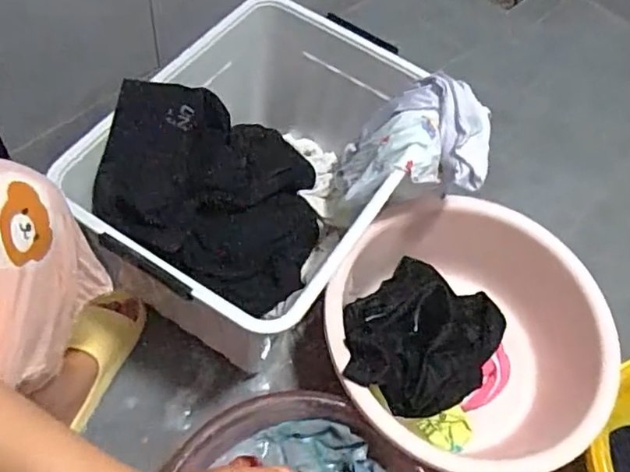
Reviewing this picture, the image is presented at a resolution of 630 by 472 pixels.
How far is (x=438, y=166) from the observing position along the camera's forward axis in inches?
30.12

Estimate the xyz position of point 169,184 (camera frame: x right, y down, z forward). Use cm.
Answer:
(-19.0, -6.7, 77.1)

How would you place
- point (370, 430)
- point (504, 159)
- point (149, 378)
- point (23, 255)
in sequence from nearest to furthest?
point (23, 255)
point (370, 430)
point (149, 378)
point (504, 159)

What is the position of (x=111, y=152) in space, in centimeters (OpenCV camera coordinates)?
(-24.4, -10.0, 70.7)

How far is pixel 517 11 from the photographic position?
1406 mm

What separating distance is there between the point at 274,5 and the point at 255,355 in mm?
496

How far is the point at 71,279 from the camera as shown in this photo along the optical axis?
51.8cm

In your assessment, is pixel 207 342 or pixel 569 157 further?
pixel 569 157

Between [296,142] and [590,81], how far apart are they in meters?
0.75

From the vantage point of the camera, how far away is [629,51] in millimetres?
1347

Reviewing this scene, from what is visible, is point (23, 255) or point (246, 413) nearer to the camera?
point (23, 255)

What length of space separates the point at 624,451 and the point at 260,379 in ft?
1.74

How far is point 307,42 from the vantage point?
87.9cm

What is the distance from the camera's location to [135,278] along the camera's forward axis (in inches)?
33.39

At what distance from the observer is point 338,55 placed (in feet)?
2.85

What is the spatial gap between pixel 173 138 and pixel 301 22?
25.9 centimetres

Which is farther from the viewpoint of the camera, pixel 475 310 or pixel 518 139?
pixel 518 139

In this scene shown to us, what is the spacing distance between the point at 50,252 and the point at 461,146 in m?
0.49

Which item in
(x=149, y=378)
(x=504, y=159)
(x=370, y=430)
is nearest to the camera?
(x=370, y=430)

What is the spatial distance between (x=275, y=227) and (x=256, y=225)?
3.4cm

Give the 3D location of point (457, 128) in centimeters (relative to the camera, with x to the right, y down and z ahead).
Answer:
(17.5, -13.3, 72.6)

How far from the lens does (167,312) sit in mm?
863

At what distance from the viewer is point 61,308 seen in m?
0.52
